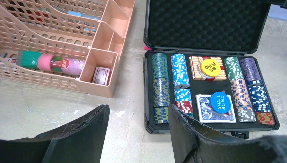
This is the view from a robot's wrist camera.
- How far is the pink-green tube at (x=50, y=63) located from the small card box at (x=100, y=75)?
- Roughly 4.7 inches
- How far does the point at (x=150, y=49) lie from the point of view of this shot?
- Roughly 16.5 inches
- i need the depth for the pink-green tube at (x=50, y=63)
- Roughly 13.6 inches
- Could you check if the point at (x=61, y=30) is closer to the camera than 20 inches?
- Yes
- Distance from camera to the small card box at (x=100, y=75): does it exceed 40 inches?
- No
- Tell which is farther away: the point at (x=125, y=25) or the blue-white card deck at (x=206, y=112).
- The point at (x=125, y=25)
